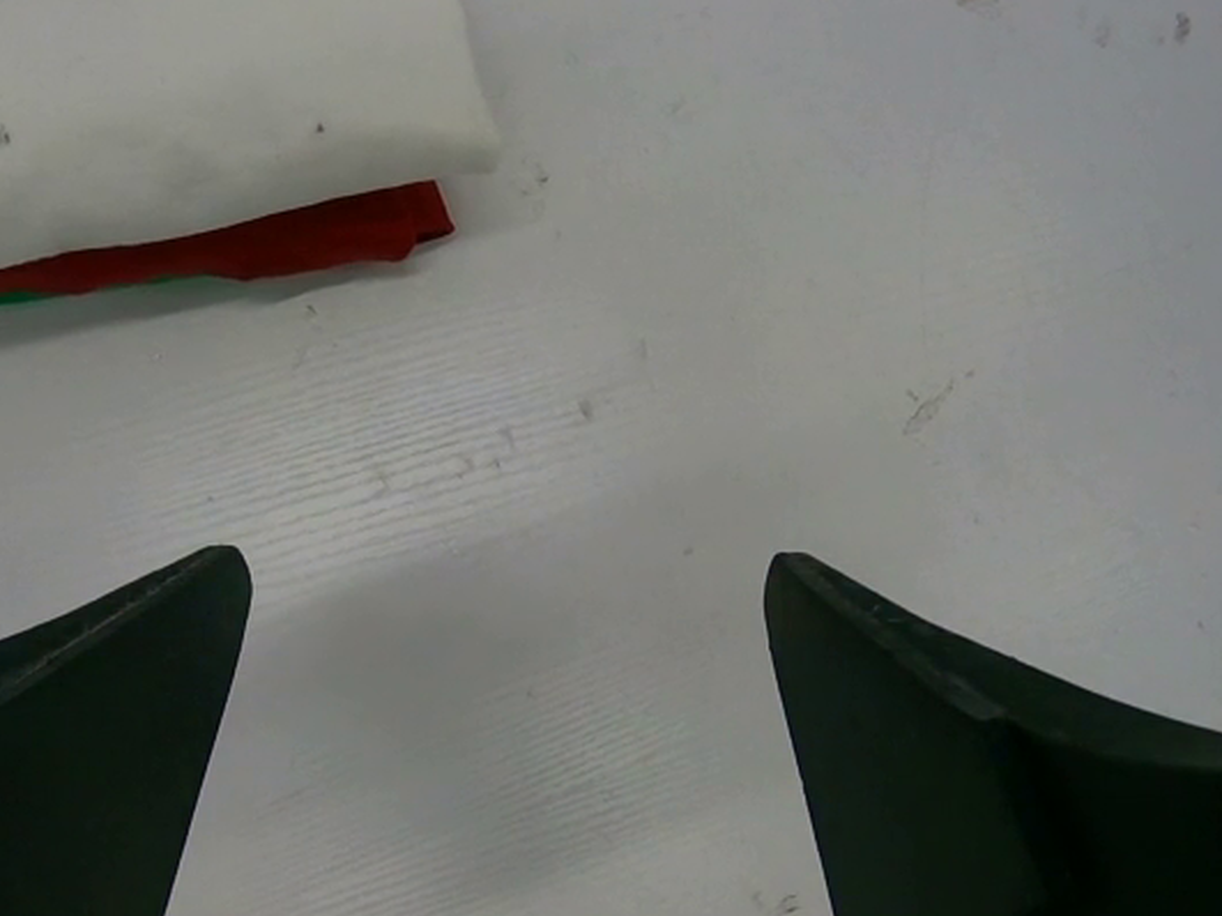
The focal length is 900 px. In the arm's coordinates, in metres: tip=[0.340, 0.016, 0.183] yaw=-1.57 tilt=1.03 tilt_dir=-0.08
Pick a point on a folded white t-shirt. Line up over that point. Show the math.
Folded white t-shirt: pixel (111, 63)
Going straight down, the gripper lands at: (457, 580)
Error right in the image ~ -0.094 m
Error up in the image ~ 0.128 m
Image right, in the arm's axes = (cos(yaw), sin(yaw)) = (cos(-1.57), sin(-1.57)) = (0.001, -1.000)
Image up, in the arm's axes = (-sin(yaw), cos(yaw)) = (1.000, 0.001)
Move = error right * image right + error up * image up = -0.094 * (0.001, -1.000) + 0.128 * (1.000, 0.001) = (0.128, 0.094) m
Target = tip + move = (0.340, 0.016) + (0.128, 0.094) = (0.468, 0.110) m
Length of the move = sqrt(0.128**2 + 0.094**2) = 0.159 m
Lined up to begin with (within 0.02 m)? 0.159 >= 0.02, so no
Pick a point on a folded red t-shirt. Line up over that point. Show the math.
Folded red t-shirt: pixel (275, 247)
Going straight down, the gripper lands at: (457, 580)
Error right in the image ~ -0.060 m
Error up in the image ~ 0.102 m
Image right, in the arm's axes = (cos(yaw), sin(yaw)) = (cos(-1.57), sin(-1.57)) = (0.001, -1.000)
Image up, in the arm's axes = (-sin(yaw), cos(yaw)) = (1.000, 0.001)
Move = error right * image right + error up * image up = -0.060 * (0.001, -1.000) + 0.102 * (1.000, 0.001) = (0.102, 0.060) m
Target = tip + move = (0.340, 0.016) + (0.102, 0.060) = (0.442, 0.076) m
Length of the move = sqrt(0.102**2 + 0.060**2) = 0.118 m
Lined up to begin with (within 0.02 m)? 0.118 >= 0.02, so no
